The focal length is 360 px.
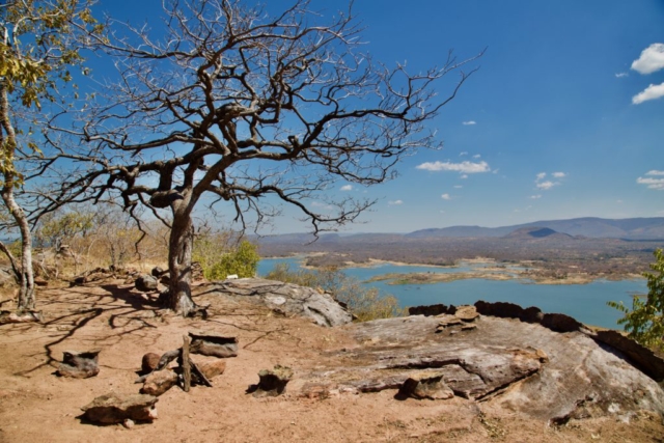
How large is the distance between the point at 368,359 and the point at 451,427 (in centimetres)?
209

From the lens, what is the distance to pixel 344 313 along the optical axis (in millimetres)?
10203

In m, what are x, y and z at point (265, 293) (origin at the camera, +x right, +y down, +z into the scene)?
(-1.91, 2.05, 10.31)

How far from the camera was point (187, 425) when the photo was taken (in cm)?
393

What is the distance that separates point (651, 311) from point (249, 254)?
16.6 m

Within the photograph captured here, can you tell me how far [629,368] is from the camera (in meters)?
5.54

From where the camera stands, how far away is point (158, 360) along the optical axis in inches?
207

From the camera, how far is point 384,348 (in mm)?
6648

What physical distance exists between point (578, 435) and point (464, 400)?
134 cm

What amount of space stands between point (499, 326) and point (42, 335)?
8.45m

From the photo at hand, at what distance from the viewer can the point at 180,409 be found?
4285 millimetres

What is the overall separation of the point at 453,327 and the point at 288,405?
397 cm

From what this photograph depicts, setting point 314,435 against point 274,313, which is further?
point 274,313

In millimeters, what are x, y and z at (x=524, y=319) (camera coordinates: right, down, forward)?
(4242, 2150, 7945)

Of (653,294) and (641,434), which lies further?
(653,294)

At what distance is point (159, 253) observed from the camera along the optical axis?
76.8 ft

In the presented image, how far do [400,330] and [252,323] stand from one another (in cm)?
345

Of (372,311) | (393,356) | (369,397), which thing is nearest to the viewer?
(369,397)

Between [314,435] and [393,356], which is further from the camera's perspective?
[393,356]

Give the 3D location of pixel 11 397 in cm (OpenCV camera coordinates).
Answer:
(-357, 196, 402)

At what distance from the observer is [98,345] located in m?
6.11

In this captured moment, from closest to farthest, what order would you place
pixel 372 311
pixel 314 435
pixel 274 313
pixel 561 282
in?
pixel 314 435 < pixel 274 313 < pixel 372 311 < pixel 561 282

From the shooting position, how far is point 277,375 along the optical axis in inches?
192
